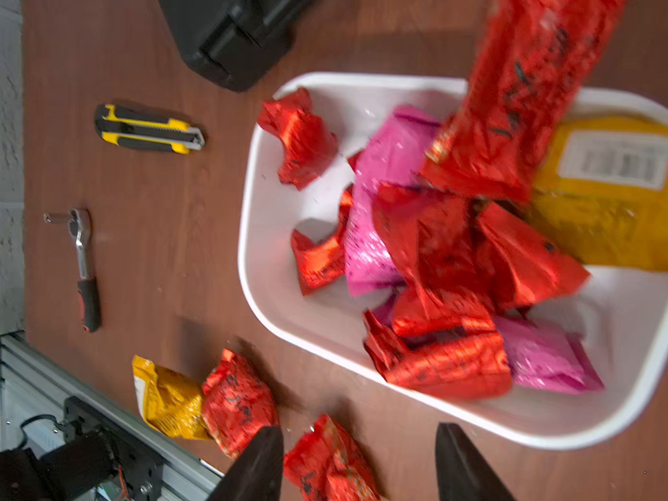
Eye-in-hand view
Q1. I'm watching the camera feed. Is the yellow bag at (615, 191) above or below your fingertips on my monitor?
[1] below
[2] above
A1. 2

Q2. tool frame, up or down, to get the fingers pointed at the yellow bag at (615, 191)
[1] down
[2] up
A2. 2

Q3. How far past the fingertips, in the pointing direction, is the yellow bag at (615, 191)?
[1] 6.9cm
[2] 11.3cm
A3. 1

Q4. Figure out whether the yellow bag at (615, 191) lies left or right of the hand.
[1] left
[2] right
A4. 2

